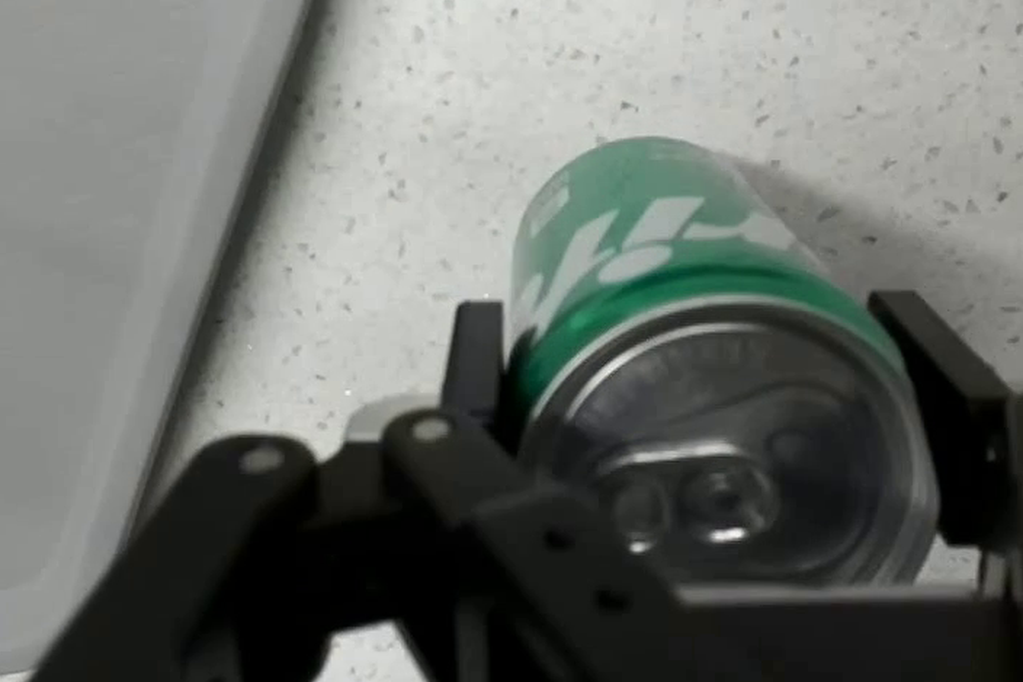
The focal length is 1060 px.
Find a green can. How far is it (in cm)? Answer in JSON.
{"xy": [711, 393], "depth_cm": 13.5}
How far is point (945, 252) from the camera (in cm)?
25.5
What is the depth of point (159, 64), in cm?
25.3
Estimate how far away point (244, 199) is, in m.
0.269
